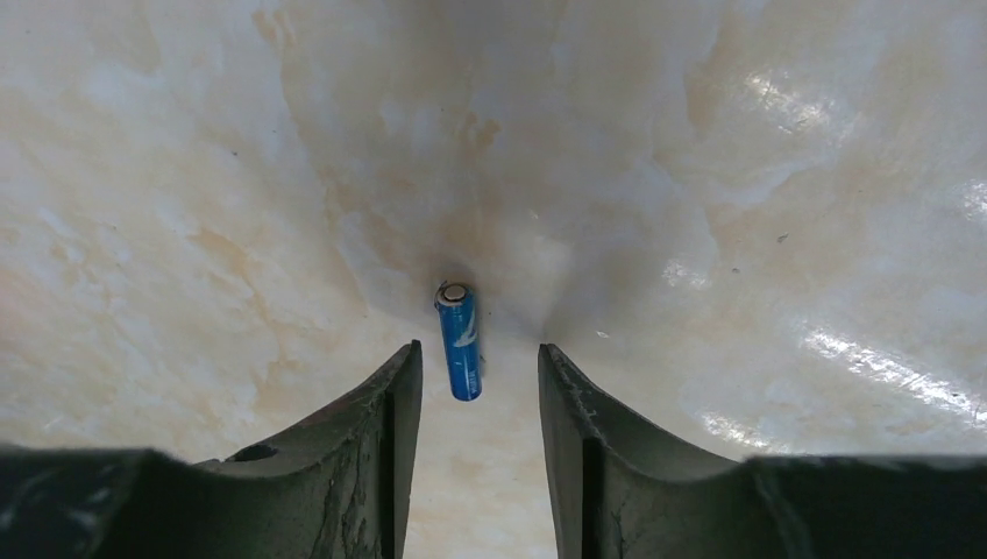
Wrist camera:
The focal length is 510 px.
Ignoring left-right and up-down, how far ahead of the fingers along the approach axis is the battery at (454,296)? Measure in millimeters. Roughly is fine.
approximately 7 mm
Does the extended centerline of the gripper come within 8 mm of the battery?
no
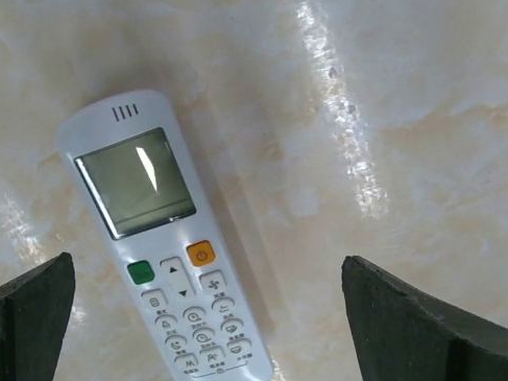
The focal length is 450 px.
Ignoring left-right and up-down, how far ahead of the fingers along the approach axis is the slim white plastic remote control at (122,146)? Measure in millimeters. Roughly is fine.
approximately 43 mm
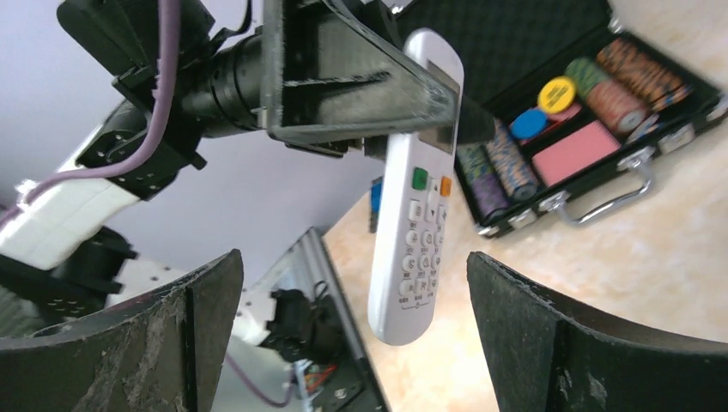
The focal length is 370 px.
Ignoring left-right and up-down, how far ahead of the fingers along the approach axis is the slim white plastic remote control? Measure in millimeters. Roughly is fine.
approximately 42 mm
